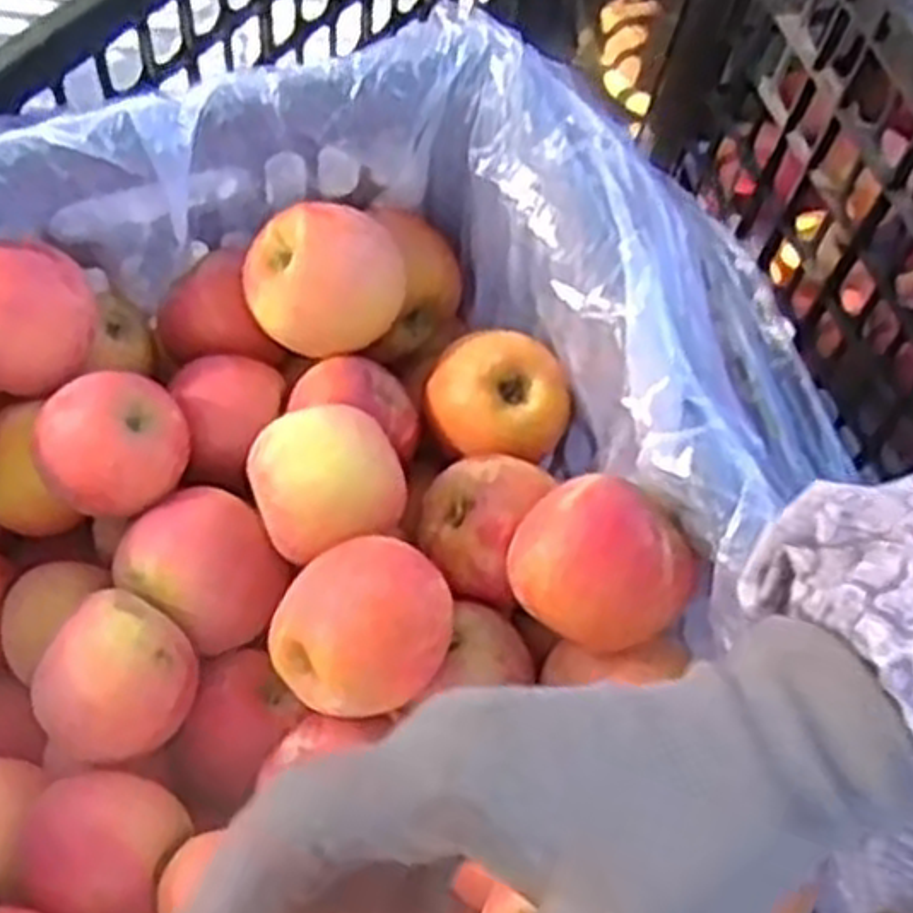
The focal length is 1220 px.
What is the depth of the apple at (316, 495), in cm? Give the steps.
Endpoints: (255, 503), (396, 450)
Physical size ~ 5.9 cm
Apparent size = sqrt((396 - 255)**2 + (503 - 450)**2) = 151 px
Depth = focal length * physical size / apparent size = 1220 * 5.9 / 151 = 47.7 cm
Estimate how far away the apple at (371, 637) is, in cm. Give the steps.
Endpoints: (269, 626), (453, 626)
Physical size ~ 6.8 cm
Apparent size = 453 - 269 = 184 px
Depth = focal length * physical size / apparent size = 1220 * 6.8 / 184 = 45.1 cm
